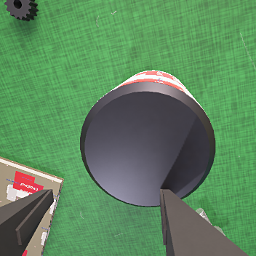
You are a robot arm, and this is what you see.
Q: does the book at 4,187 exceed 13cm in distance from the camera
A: yes
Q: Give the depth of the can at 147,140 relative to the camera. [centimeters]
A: 11.2cm
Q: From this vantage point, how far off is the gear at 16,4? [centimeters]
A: 20.0cm
